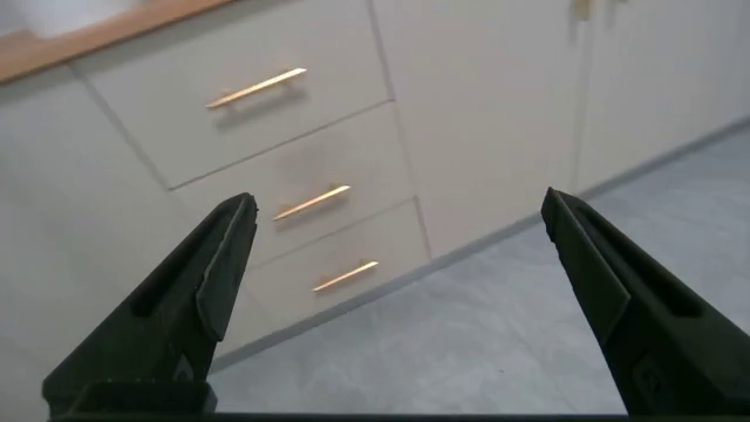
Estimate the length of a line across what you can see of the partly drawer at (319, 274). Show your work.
Actual span ≈ 41.2 cm
Endpoints: (259, 301), (420, 231)
Apparent span = sqrt((420 - 259)^2 + (301 - 231)^2) = 176 px
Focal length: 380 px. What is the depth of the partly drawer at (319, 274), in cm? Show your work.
Depth = focal length * actual span / apparent span = 380 * 41.2 / 176 = 89.0 cm
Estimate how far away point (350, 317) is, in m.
0.97
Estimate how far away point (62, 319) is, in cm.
70.6
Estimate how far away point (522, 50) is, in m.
0.73
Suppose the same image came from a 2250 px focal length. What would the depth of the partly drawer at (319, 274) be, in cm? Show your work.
Depth = focal length * actual span / apparent span = 2250 * 41.2 / 176 = 526.7 cm
